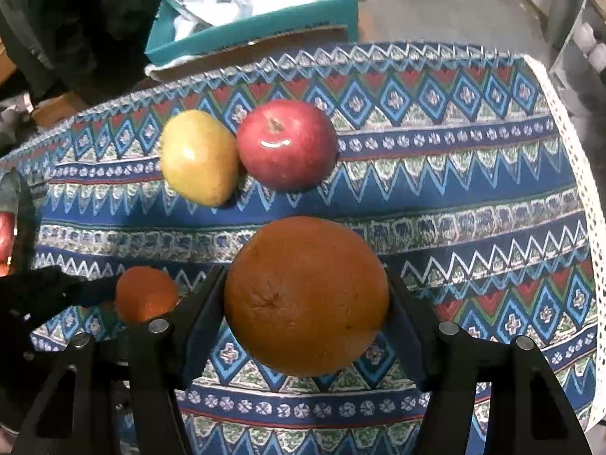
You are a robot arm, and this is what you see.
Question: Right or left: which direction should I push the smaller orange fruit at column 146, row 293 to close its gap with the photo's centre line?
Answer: right

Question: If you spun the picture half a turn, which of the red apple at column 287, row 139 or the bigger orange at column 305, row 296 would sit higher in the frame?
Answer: the bigger orange

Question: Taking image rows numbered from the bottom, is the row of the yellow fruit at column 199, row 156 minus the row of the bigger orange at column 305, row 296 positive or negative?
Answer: positive

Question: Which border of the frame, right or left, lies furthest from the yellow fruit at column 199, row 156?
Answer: right

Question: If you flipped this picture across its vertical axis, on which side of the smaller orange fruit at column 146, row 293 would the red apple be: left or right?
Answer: left

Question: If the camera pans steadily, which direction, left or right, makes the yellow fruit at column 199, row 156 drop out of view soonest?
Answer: right

